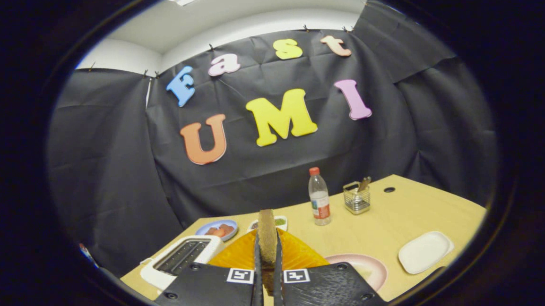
Can you tell how far the spot at (213, 93) is from the camera? No need to be exact.
871 mm.
Can you tell how far the spot at (325, 219) is from the camera? No need to be exact.
449 mm.
Can you tell how far the spot at (341, 133) is from the camera? No need to be exact.
819 mm.
Can you tell how far the spot at (342, 103) is from the camera? No need to be exact.
810 mm.
Can you tell how far the spot at (194, 117) is from the camera? No need to be exact.
873 mm.
